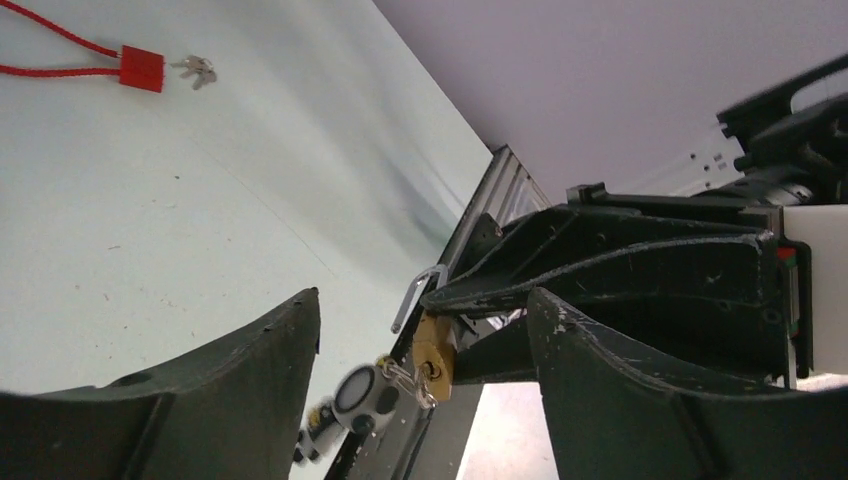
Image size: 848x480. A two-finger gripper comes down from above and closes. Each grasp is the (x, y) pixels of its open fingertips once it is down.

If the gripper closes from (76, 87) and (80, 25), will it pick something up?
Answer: No

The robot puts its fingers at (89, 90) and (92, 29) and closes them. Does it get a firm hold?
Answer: No

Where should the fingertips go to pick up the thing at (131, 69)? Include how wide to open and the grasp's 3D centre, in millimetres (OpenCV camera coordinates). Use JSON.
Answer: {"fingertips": [[138, 103], [141, 47]], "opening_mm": 62, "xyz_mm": [-248, -143, 368]}

